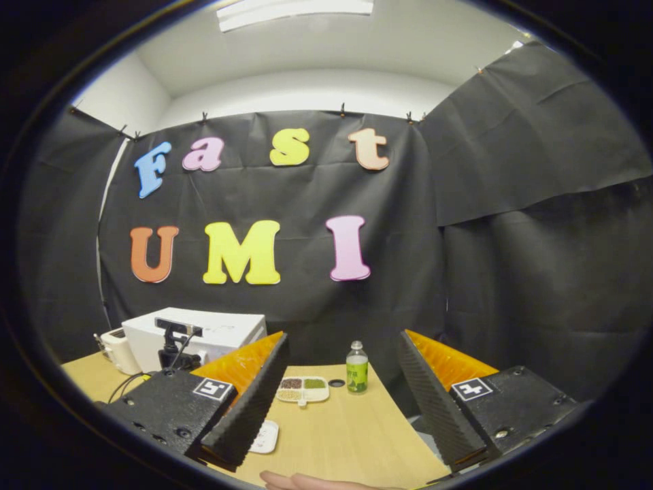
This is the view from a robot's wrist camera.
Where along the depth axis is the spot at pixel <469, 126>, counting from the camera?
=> 60 cm.
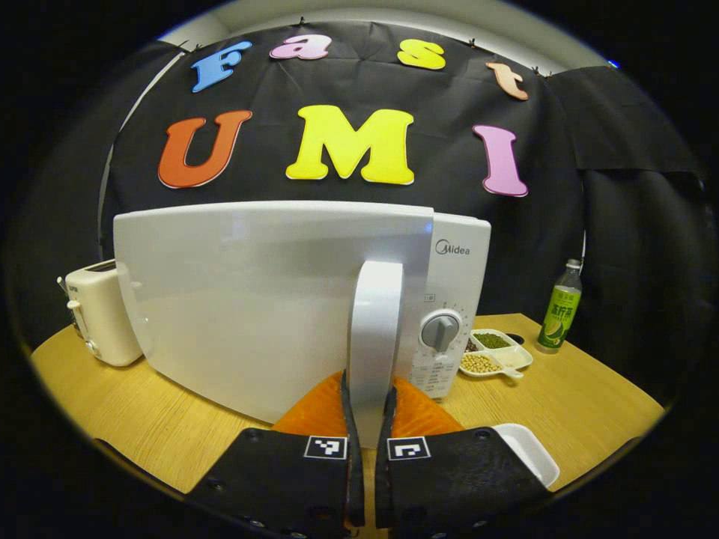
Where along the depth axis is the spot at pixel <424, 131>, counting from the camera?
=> 55 cm.
